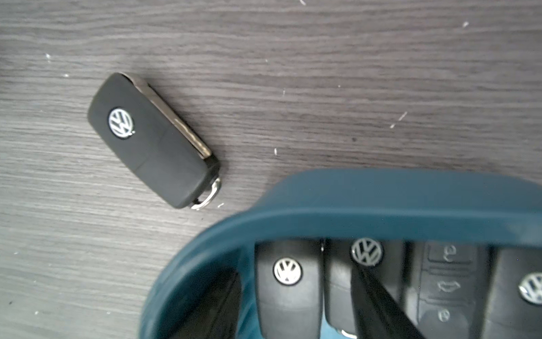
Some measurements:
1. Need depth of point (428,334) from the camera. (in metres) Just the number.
0.09
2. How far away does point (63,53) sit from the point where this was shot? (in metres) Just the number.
0.13
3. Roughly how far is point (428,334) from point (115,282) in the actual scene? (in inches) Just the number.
7
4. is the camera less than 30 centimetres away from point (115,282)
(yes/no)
Yes
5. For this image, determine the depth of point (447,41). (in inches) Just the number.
3
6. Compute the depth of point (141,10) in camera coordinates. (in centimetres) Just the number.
11
